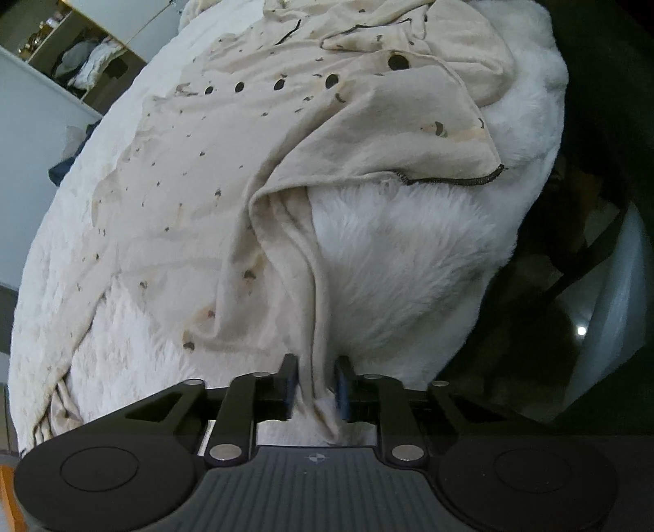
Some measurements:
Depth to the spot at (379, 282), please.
5.0 inches
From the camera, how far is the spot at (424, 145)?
5.2 inches
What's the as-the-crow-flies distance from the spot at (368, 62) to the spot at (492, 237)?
6.5 inches
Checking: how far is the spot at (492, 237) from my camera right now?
5.0 inches
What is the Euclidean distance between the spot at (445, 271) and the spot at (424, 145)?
2.5 inches
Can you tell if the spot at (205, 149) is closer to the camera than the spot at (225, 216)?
no
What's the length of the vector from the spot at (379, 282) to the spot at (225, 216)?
5.3 inches
